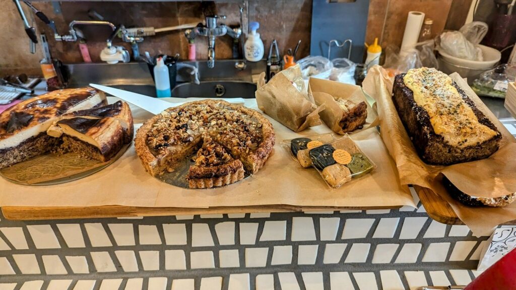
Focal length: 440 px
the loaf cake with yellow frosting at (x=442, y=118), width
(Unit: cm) 13.1 cm.
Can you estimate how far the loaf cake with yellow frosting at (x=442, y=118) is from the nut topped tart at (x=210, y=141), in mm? 416 mm.
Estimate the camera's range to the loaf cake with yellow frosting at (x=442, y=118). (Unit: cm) 76.6 cm.
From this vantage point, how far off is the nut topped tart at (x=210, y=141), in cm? 81.1 cm.
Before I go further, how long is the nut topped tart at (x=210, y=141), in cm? 25.6 cm.
